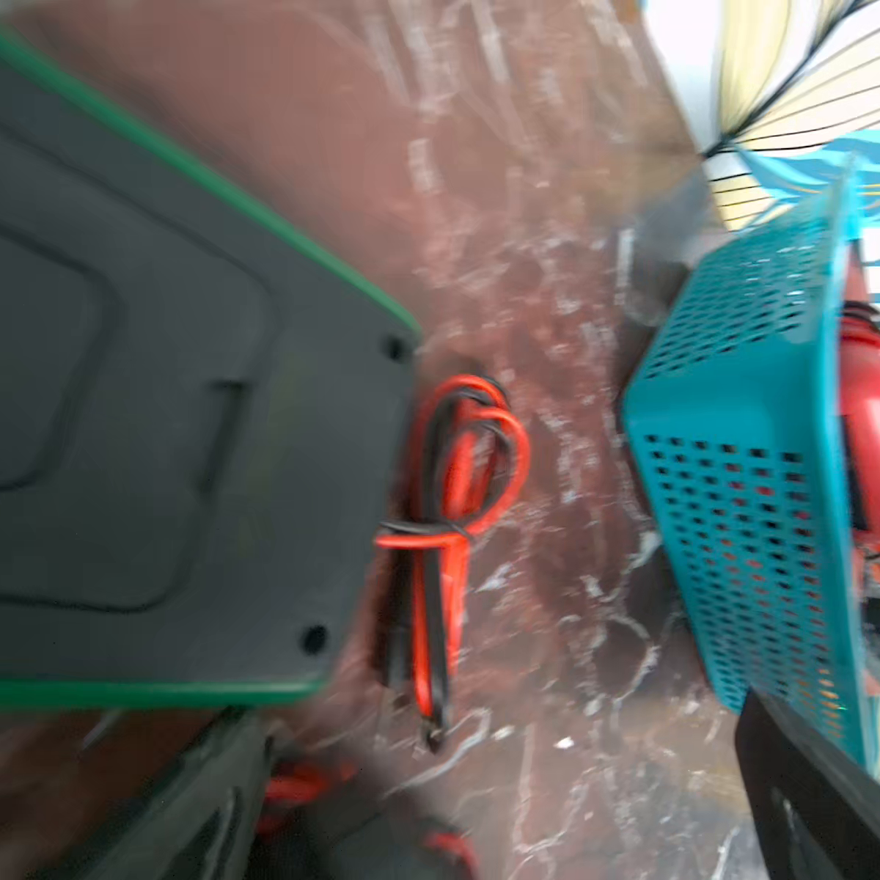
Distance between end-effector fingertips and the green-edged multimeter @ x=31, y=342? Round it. 9 centimeters
